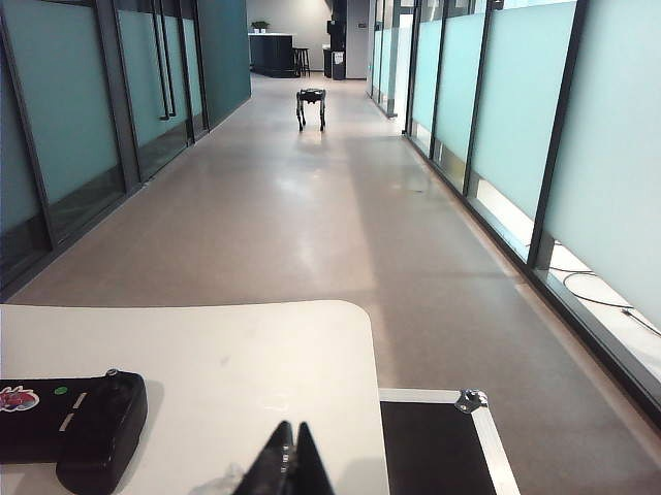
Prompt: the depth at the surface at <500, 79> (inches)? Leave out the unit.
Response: 101.9

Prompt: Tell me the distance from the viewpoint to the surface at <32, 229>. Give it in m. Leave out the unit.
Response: 2.200

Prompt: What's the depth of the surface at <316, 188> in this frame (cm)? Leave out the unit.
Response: 352.4

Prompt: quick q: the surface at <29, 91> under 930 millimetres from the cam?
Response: no

